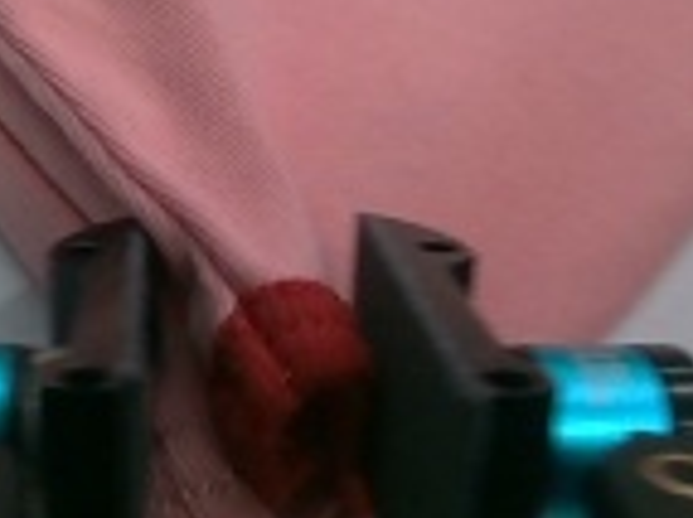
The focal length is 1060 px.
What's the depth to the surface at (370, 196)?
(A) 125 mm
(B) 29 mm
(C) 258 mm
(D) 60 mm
(A)
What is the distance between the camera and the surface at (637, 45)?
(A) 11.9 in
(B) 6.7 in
(B)
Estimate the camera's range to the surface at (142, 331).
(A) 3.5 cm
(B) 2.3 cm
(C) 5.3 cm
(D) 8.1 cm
(D)
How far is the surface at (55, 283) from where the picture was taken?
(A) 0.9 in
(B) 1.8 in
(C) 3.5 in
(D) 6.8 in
(C)
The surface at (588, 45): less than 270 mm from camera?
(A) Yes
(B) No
(A)
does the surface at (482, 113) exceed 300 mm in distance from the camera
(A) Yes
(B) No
(B)
